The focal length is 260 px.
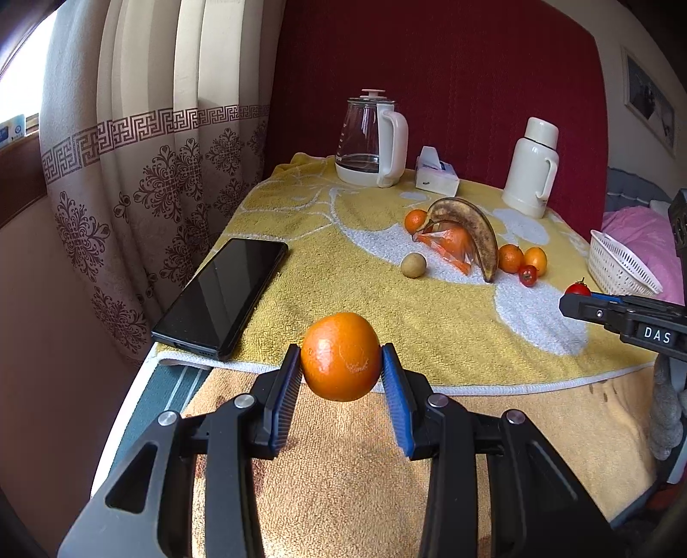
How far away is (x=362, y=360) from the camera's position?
10.3cm

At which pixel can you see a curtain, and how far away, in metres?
(141, 141), 0.297 metres

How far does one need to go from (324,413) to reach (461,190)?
23.33 inches

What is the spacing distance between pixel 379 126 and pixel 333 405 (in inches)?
18.39

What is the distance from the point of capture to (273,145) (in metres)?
1.049

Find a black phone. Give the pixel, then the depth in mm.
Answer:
[223, 296], 215 mm

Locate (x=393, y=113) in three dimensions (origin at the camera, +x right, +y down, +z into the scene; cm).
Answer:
(9.6, -30.7, 40.0)

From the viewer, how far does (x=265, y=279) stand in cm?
24.0

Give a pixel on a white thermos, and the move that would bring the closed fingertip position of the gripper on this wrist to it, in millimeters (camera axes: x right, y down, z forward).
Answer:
[529, 170], offset (442, -297, 329)

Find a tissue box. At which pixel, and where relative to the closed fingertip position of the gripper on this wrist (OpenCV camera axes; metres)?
[436,177], offset (0.203, -0.258, 0.374)

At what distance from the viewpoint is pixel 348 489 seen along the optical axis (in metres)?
0.110

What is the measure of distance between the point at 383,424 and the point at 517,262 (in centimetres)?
27.0

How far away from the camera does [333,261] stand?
0.955 feet

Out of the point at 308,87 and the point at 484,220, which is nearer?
the point at 484,220

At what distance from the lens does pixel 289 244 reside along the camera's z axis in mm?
314

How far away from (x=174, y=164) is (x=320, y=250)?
339 mm

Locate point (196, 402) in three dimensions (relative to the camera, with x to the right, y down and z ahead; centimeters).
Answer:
(-9.2, 7.7, 13.8)

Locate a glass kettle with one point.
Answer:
[369, 138]

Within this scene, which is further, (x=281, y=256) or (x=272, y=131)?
(x=272, y=131)

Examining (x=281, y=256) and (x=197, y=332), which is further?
(x=281, y=256)

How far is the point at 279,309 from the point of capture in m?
0.209

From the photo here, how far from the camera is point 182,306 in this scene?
0.198 metres
